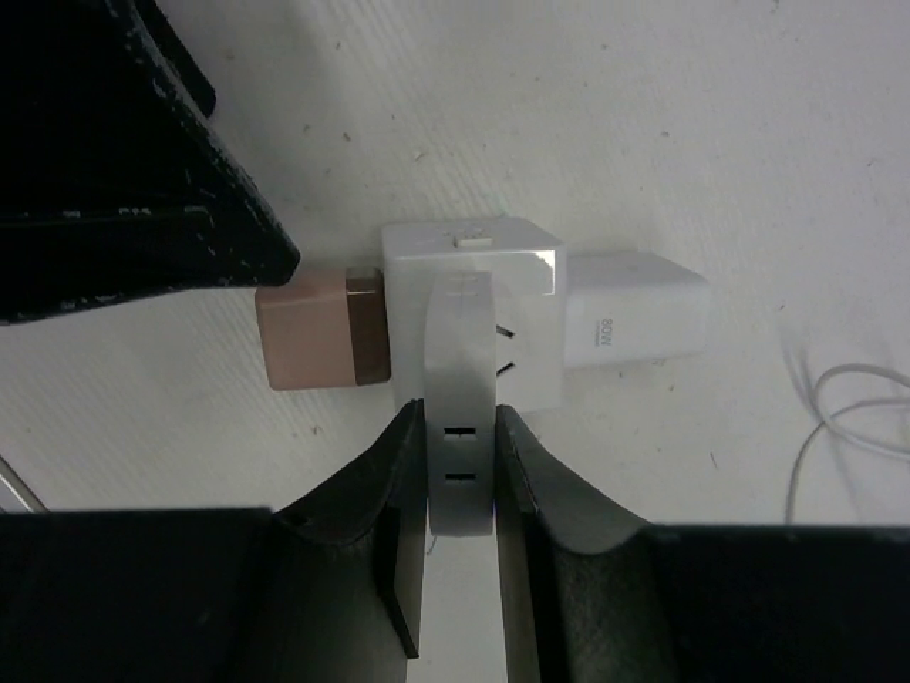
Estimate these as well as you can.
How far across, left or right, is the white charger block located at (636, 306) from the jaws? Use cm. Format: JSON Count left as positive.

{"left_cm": -6.1}

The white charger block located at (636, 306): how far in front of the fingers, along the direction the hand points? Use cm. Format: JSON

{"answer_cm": 5.7}

